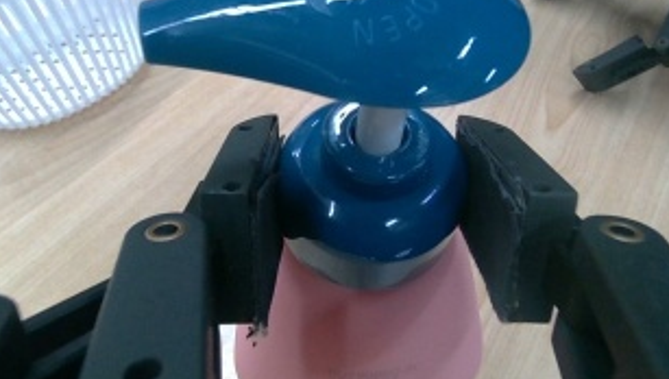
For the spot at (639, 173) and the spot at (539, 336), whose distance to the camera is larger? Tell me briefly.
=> Farther: the spot at (639, 173)
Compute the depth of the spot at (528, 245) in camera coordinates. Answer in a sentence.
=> It's roughly 77mm from the lens.
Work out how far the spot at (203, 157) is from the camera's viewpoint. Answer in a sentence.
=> That's 267mm.
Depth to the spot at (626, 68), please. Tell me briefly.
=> 266mm.
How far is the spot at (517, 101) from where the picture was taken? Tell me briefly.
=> 291mm from the camera.
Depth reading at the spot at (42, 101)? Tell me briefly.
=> Looks like 258mm.
